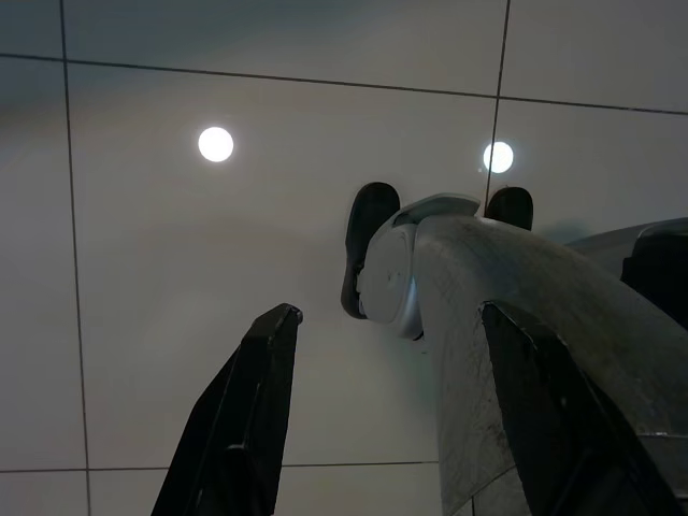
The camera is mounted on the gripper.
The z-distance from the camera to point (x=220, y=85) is 22.0 in.
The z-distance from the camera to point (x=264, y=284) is 23.9 in.
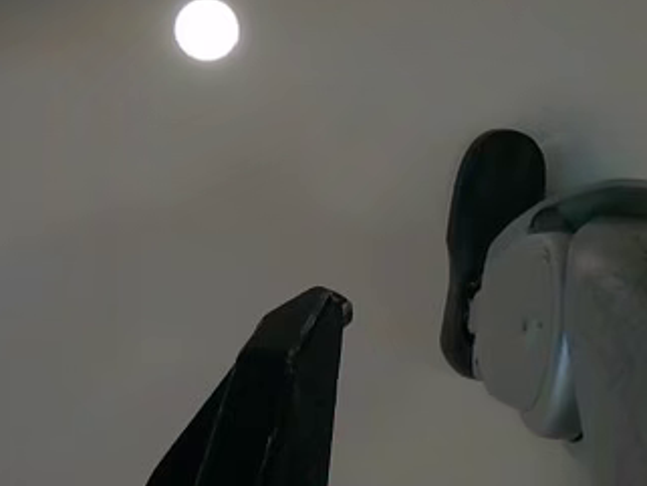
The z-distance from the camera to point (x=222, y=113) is 24.3 in.
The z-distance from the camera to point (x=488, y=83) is 23.6 in.
